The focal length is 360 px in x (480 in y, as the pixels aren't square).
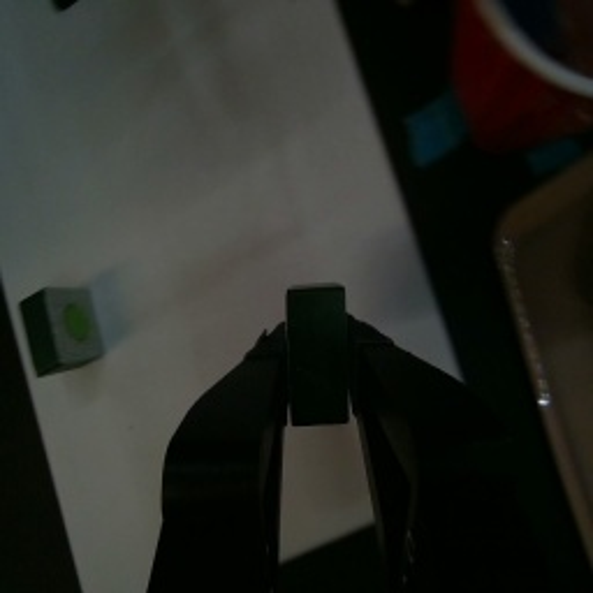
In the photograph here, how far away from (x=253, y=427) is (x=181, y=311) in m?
0.18

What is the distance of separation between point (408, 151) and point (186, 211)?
145 millimetres

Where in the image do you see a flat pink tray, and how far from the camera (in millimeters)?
(559,279), 196 millimeters

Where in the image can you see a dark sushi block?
(316,353)

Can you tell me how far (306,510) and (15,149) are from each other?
288mm

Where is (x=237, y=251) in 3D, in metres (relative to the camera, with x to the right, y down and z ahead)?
(-0.040, -0.022, 0.235)

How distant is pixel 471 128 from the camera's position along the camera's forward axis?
0.650 ft

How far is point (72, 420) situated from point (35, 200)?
0.12m

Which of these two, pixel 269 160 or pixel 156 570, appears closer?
pixel 156 570

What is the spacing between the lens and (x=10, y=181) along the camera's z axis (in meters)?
0.27

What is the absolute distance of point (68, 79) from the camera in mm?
262

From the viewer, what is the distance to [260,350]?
115 millimetres

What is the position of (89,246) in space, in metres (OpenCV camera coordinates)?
(-0.149, -0.027, 0.256)

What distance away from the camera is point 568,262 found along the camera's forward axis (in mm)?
196

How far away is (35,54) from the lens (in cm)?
26.8

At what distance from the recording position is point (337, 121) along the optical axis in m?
0.22

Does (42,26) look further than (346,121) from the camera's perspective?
Yes

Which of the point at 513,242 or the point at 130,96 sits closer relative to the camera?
the point at 513,242

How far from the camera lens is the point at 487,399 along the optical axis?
8.00 inches
